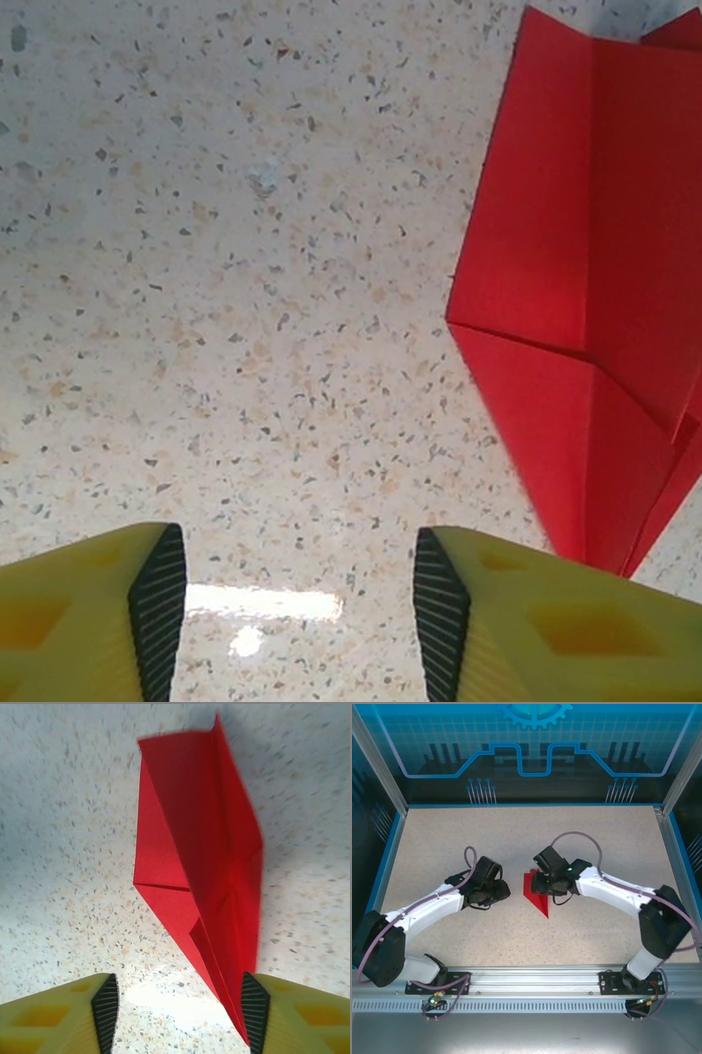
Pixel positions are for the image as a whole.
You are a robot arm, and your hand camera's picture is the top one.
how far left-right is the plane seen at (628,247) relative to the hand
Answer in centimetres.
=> My estimate is 9.7 cm to the right.
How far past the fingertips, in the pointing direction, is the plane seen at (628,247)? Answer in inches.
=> 4.6 in from the fingertips.
